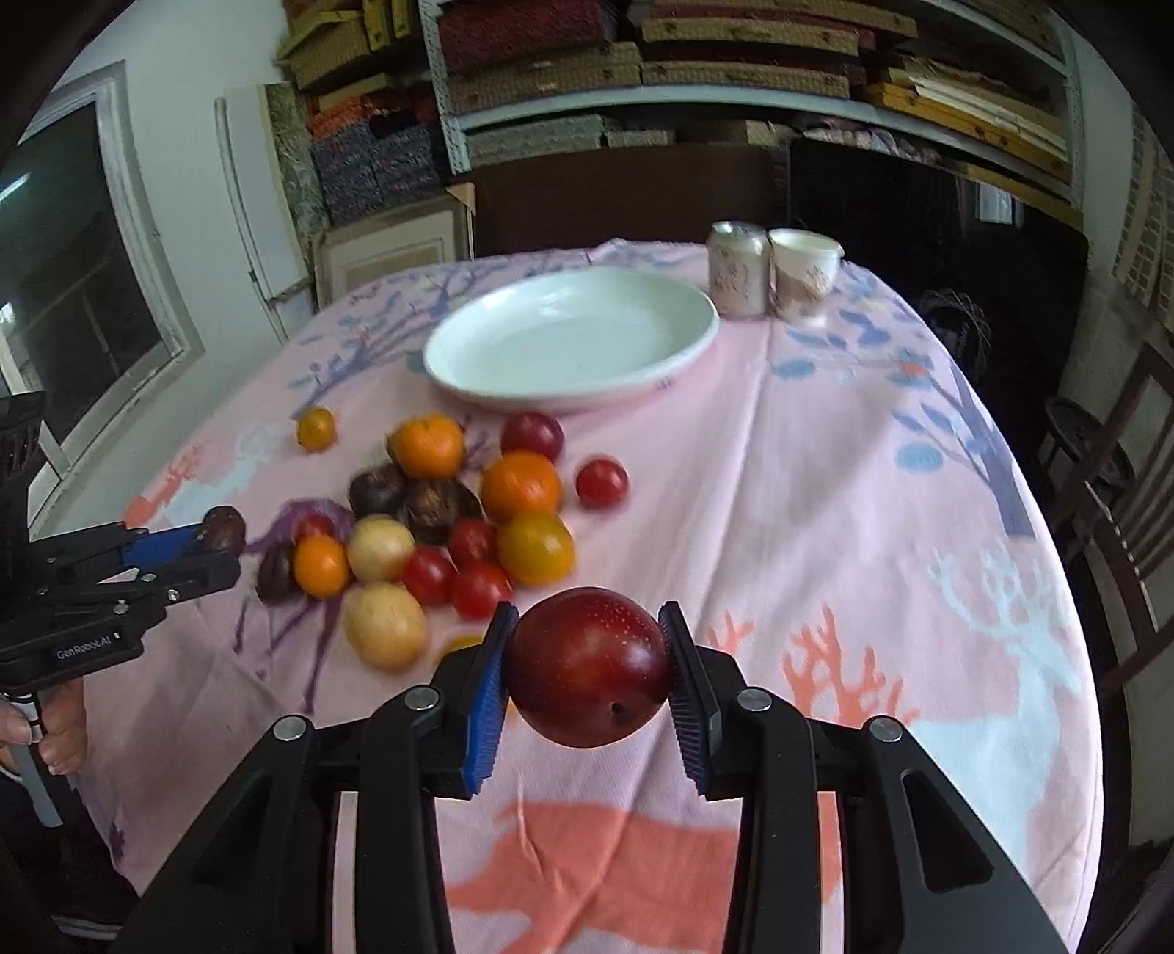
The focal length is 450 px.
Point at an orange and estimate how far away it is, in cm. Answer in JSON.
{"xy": [519, 481], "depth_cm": 23.5}
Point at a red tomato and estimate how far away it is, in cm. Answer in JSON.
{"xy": [483, 584], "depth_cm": 20.4}
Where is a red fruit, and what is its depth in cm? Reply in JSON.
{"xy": [588, 674], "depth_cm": 8.7}
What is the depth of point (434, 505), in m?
0.25
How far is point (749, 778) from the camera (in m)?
0.06
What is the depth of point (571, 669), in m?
0.09
